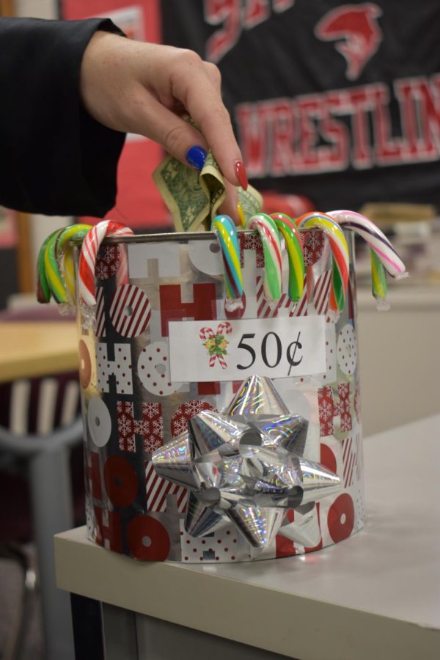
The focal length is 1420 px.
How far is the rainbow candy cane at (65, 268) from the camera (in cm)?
102.8
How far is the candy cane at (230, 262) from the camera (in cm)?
93.0
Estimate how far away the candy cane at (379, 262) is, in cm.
99.8
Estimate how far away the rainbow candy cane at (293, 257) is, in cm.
94.8
